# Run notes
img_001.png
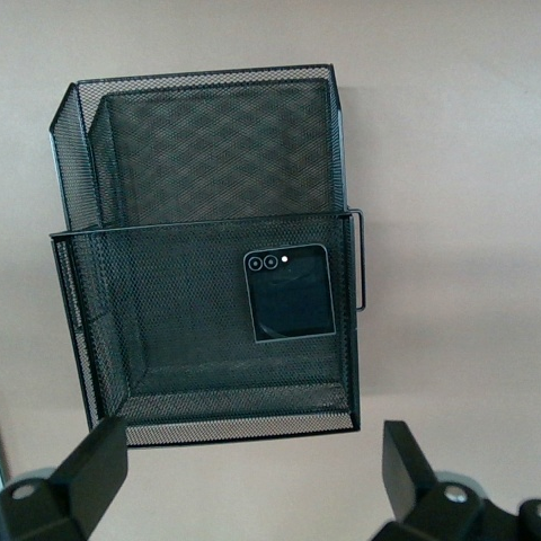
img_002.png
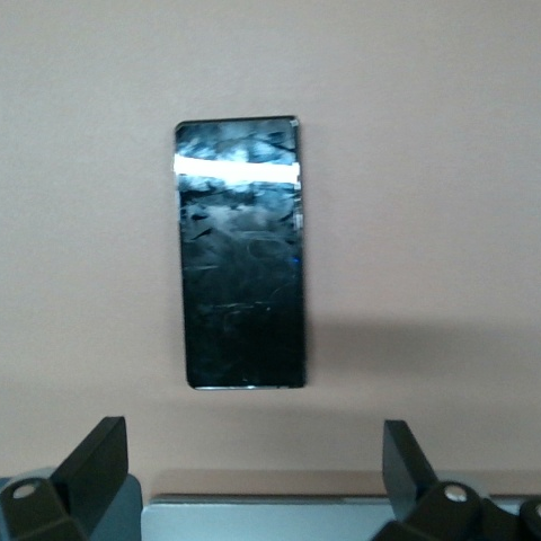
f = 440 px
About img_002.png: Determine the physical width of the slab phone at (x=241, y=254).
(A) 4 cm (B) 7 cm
(B)
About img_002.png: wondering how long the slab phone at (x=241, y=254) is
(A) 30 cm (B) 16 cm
(B)
